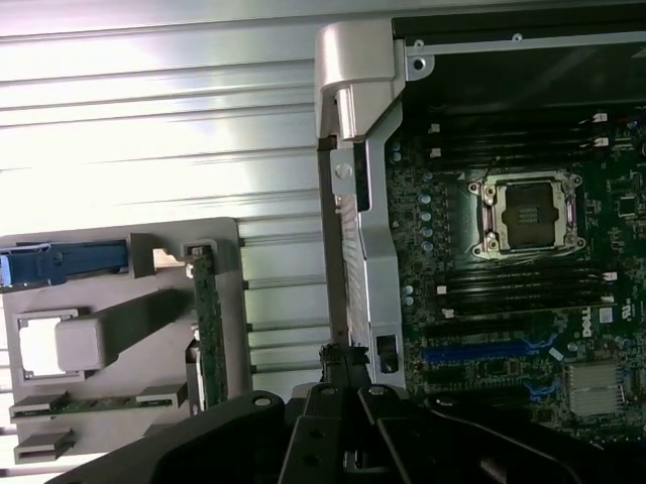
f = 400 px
Q: Along the viewing direction, how far away is the gpu at (209, 323)? Tell me briefly.
A: Depth: 30.5 cm.
Q: How much distance separates the camera from the socket at (526, 214)? Tell me briefly.
A: Looks like 34.7 cm.
Q: Depth reading at the spot at (346, 282)? Tell me briefly.
A: Maybe 33.2 cm.
Q: What's the depth to the case at (368, 251)? Answer in a sentence.
A: The depth is 20.3 cm.
Q: i need the depth for the spot at (641, 303)
Answer in a sentence.
A: That's 35.3 cm.
Q: please estimate depth for the spot at (640, 187)
Answer in a sentence.
A: The camera is 35.0 cm from the spot at (640, 187).
Q: Judge whether the spot at (149, 212) lies more than 20 cm away from the camera.
A: yes
